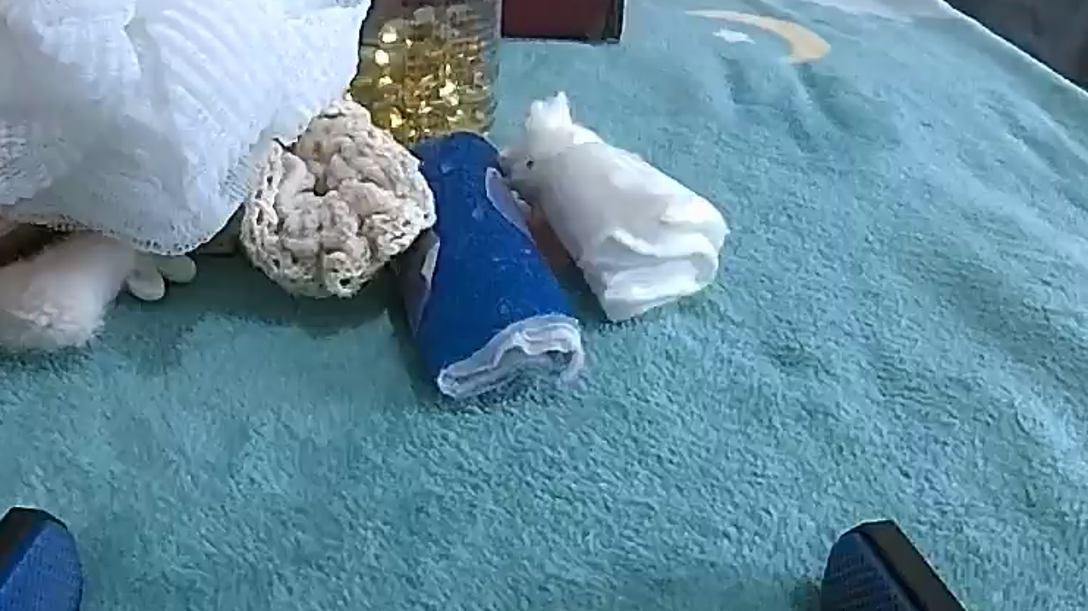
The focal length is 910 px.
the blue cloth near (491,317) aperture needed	2.3 centimeters
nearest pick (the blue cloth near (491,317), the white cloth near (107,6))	The white cloth
